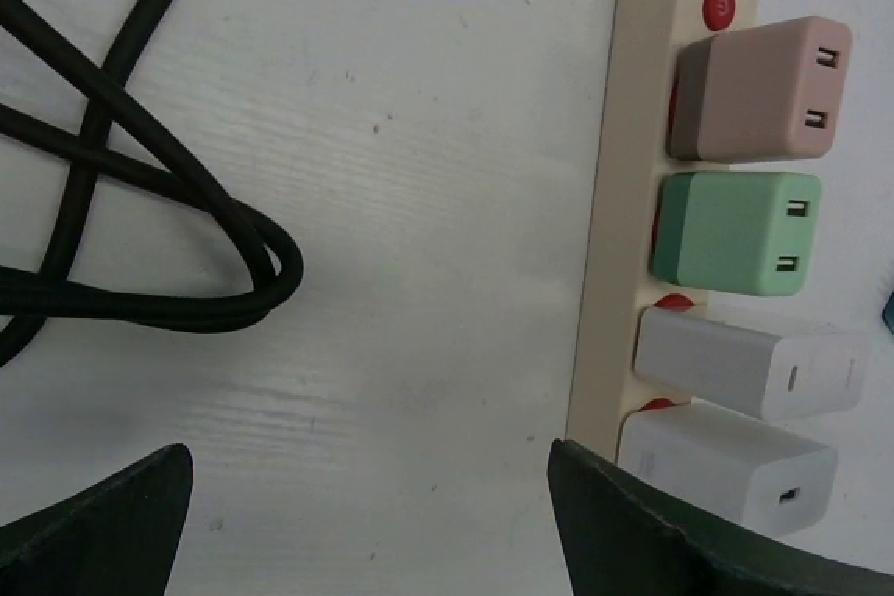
How far left or right should I steer the arm to line up with the green charger @ (735,230)? [mm]
118 millimetres to the right
After a 80 millimetres push forward along its pointing axis, is the end effector still shy of the beige power strip? Write 1 for yes and 0 for no.
1
To grab the beige power strip, do I steer left or right?
Right
The white charger @ (771,367), left or right of the fingertips, and how much? [mm]
124 millimetres to the right
Advance the TCP 60 millimetres along its approach direction: would it remain short of the white charger @ (771,367)? Write 1 for yes and 0 for no.
0
